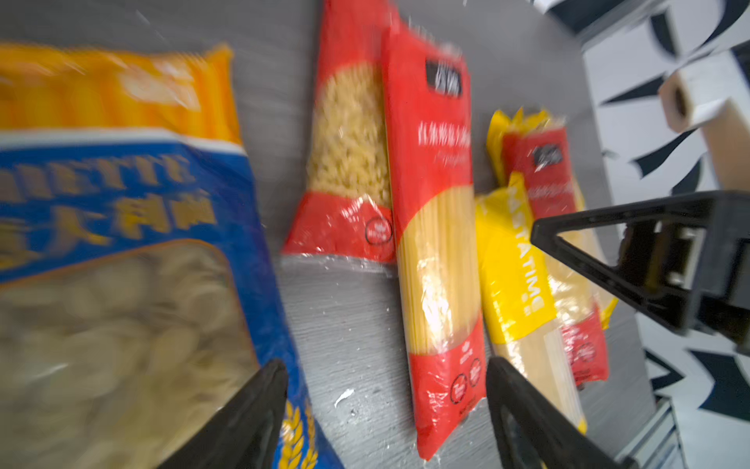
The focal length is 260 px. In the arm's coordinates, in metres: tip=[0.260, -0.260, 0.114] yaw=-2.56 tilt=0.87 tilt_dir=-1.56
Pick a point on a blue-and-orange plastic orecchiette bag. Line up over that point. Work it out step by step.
Blue-and-orange plastic orecchiette bag: at (141, 313)
Spot straight below the gripper: (302, 336)
Gap right in the image ≈ -0.076 m
Gap up in the image ≈ 0.020 m
Image right, in the arm's axes = (cos(yaw), sin(yaw)) = (cos(-2.56), sin(-2.56)) = (-0.836, -0.549)
Image up, in the arm's axes = (-sin(yaw), cos(yaw)) = (0.549, -0.836)
Move = gap right × image right + gap up × image up = -0.076 × (-0.836, -0.549) + 0.020 × (0.549, -0.836) = (0.075, 0.025) m
Goal = tip + move = (0.260, -0.260) + (0.075, 0.025) = (0.335, -0.235) m
Distance to move = √(0.075² + 0.025²) = 0.079 m
Lined up before moving (within 0.02 m)? 0.079 ≥ 0.02, so no
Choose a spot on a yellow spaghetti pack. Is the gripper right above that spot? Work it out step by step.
Yellow spaghetti pack: at (522, 321)
Spot straight below the gripper: (302, 336)
Gap right in the image ≈ 0.211 m
Gap up in the image ≈ -0.001 m
Image right, in the arm's axes = (cos(yaw), sin(yaw)) = (cos(-2.56), sin(-2.56)) = (-0.836, -0.549)
Image up, in the arm's axes = (-sin(yaw), cos(yaw)) = (0.549, -0.836)
Move = gap right × image right + gap up × image up = 0.211 × (-0.836, -0.549) + (-0.001) × (0.549, -0.836) = (-0.177, -0.115) m
Goal = tip + move = (0.260, -0.260) + (-0.177, -0.115) = (0.083, -0.375) m
Distance to move = √((-0.177)² + (-0.115)²) = 0.211 m
Lined up (within 0.02 m)? 0.211 ≥ 0.02, so no
